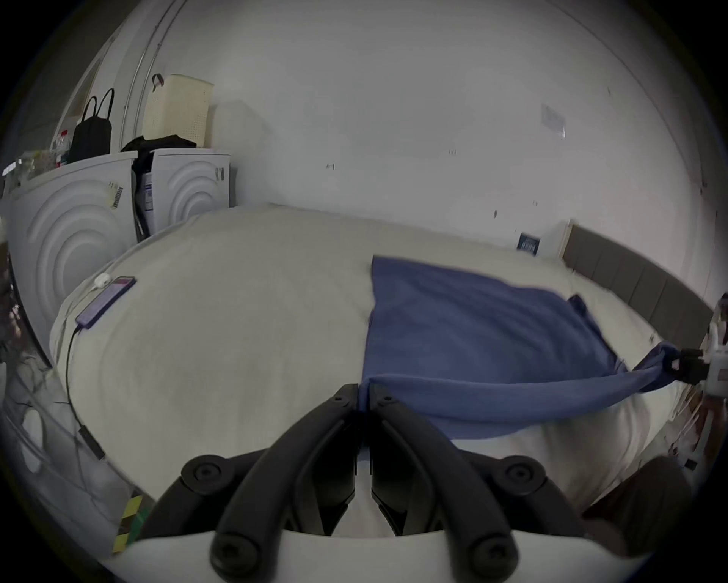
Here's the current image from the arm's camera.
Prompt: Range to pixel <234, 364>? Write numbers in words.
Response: Twenty centimetres

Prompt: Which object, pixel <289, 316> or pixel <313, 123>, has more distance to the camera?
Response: Pixel <313, 123>

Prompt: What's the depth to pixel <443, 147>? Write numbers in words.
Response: Ninety-five centimetres

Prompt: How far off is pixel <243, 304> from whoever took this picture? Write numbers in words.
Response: Twenty-nine centimetres

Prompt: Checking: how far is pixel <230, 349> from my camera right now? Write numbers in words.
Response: Twenty-one centimetres

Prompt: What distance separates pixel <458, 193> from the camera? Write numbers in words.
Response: One hundred five centimetres

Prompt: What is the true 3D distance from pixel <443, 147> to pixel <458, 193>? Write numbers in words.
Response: Twenty-seven centimetres

